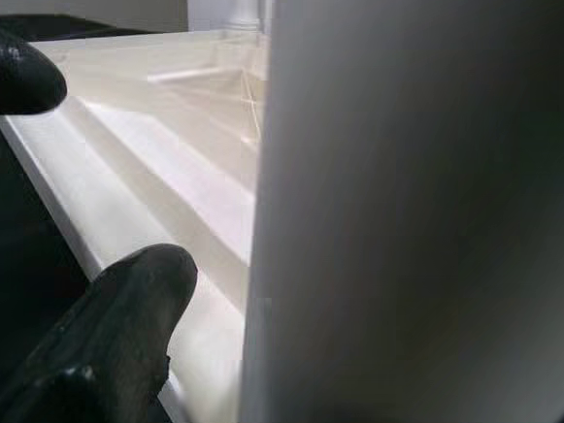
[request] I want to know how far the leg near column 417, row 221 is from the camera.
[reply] 7.5 cm
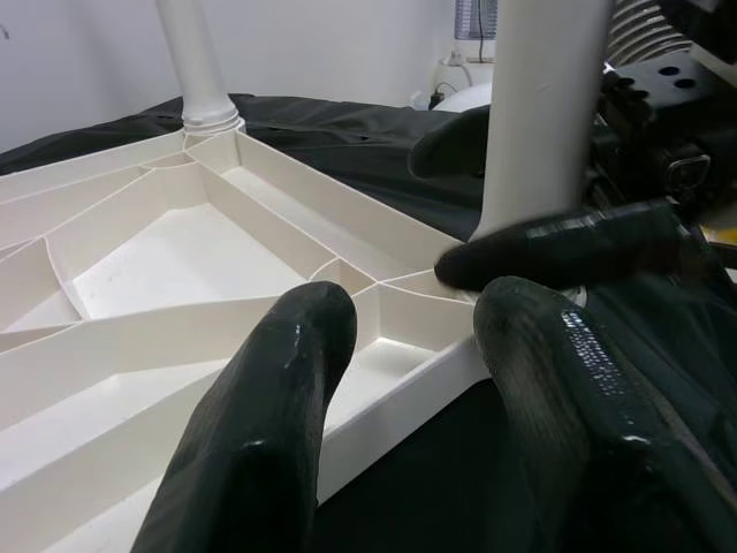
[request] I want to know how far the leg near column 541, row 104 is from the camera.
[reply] 14.6 cm
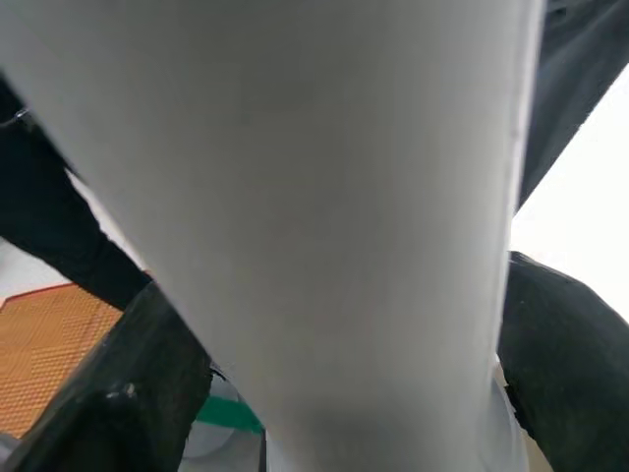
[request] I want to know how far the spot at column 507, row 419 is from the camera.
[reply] 8.2 cm
